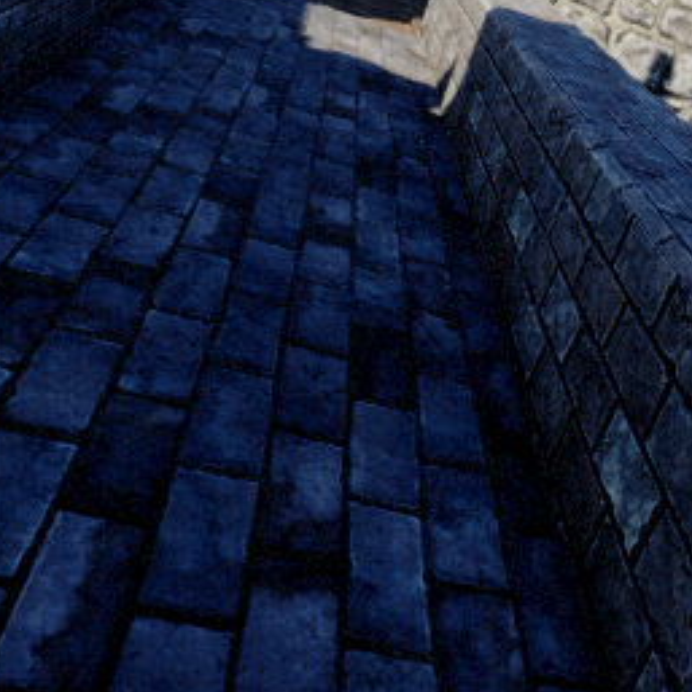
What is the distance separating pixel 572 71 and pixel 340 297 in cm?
221

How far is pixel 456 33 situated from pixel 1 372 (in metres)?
5.67

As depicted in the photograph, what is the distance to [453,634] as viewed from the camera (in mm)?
2598

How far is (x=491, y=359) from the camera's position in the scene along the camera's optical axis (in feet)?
12.8

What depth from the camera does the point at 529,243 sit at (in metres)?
4.02

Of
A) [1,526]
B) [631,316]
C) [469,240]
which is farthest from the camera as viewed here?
[469,240]

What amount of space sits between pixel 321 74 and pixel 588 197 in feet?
13.2

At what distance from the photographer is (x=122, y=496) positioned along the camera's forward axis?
8.79 feet

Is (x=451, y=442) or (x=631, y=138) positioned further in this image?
(x=631, y=138)

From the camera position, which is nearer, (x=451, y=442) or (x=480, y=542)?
(x=480, y=542)

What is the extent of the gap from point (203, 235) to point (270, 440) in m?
1.35

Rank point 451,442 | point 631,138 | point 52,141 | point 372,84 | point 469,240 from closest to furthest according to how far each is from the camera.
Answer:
point 451,442 → point 631,138 → point 52,141 → point 469,240 → point 372,84

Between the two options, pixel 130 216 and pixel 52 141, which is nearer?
pixel 130 216

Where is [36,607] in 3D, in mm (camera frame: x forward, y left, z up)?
(2319, 691, -568)

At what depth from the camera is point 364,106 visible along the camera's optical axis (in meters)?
6.49

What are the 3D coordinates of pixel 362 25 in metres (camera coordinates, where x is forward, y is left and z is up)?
(9.21, -0.17, 3.57)

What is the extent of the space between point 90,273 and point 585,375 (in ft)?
6.35

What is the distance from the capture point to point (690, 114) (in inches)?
390

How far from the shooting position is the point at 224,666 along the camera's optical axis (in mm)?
2319

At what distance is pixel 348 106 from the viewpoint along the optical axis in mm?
6428

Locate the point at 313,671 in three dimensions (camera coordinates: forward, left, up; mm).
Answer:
(2373, 54, -764)

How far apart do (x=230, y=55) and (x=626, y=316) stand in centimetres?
467

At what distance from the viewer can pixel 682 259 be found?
2.61m
